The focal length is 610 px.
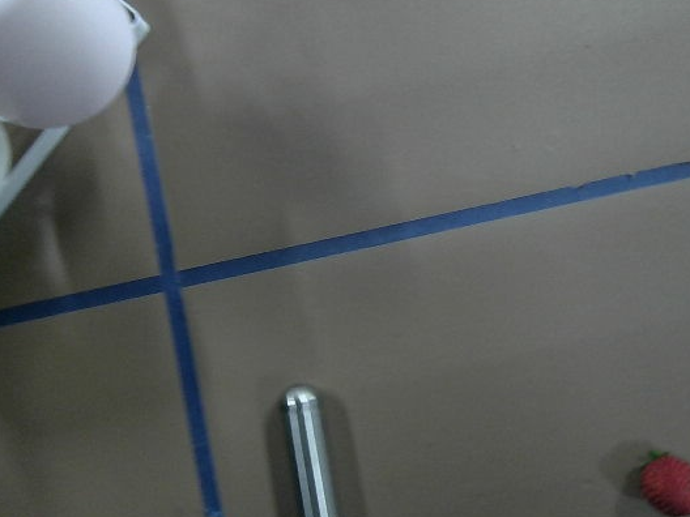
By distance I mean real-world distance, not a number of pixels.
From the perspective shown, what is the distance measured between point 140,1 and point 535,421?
327 millimetres

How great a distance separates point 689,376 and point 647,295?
5.1 cm

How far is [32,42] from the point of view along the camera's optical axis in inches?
8.89

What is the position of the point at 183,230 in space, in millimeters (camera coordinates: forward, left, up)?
(348, 91, 16)

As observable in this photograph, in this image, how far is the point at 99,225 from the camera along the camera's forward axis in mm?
350

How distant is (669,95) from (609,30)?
51mm

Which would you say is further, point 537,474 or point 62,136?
point 62,136

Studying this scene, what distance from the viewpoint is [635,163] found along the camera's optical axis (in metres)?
0.338

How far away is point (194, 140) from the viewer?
350 millimetres

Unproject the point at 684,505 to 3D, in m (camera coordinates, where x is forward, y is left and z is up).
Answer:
(0.315, -0.181, -0.132)

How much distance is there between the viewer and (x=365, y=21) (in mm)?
349

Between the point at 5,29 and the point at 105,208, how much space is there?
14.5cm

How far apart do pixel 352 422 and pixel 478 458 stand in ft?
0.240

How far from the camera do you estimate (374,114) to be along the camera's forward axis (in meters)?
0.346

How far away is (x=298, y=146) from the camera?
34.7 centimetres

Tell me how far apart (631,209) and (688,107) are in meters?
0.067

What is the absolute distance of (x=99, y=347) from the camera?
0.346 meters

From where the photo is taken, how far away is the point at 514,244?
1.112ft

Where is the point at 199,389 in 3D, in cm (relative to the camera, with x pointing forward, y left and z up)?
(34.2, 8.1, -7.3)
